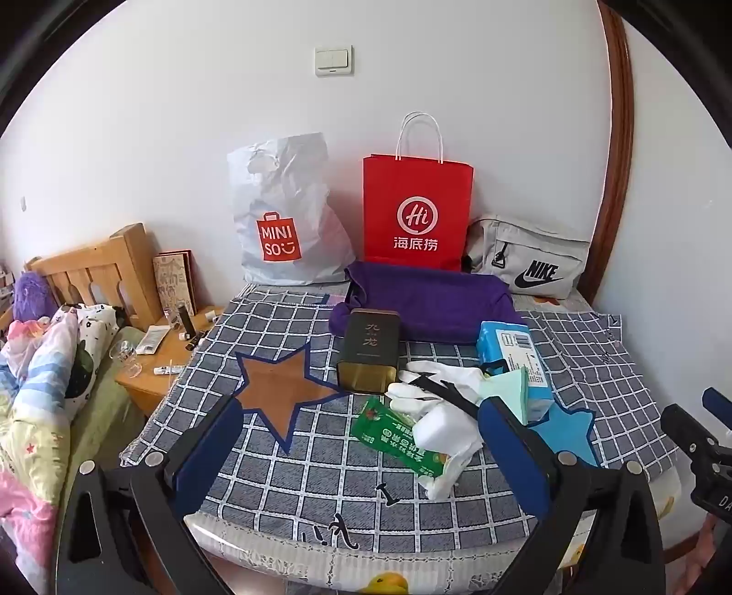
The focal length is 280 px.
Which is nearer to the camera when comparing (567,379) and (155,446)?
(155,446)

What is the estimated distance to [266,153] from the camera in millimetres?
414

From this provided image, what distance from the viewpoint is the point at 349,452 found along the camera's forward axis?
1.024 ft

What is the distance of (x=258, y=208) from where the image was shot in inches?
19.06

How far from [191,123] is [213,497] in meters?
0.840

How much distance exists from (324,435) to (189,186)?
75.4 cm

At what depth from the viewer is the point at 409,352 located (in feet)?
1.489

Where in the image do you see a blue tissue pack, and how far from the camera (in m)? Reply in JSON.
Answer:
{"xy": [512, 361], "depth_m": 0.358}

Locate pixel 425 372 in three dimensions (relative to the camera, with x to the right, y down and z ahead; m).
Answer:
(0.088, 0.074, 0.374)

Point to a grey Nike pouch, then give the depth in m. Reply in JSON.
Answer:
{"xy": [525, 261], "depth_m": 0.563}

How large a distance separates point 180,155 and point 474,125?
787mm

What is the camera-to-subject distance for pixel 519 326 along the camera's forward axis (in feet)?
1.374

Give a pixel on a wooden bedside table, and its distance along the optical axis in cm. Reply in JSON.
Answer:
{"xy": [155, 361], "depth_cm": 63.5}

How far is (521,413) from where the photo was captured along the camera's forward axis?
26.6cm

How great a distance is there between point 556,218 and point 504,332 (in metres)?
0.498

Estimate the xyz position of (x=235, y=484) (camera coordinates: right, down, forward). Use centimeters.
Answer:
(-14.8, 19.5, 26.6)

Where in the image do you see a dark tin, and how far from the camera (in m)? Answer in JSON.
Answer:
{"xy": [370, 352], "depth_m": 0.368}

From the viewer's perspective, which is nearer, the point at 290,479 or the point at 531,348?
the point at 290,479

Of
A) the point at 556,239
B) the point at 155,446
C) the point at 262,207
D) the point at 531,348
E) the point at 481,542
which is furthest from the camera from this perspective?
the point at 556,239

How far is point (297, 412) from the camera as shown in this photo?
0.356 meters

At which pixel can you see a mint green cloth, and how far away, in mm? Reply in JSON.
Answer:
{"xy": [505, 387], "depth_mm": 296}

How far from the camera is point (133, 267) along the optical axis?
66.3 cm

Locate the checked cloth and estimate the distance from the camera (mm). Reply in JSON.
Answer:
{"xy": [320, 476], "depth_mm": 286}
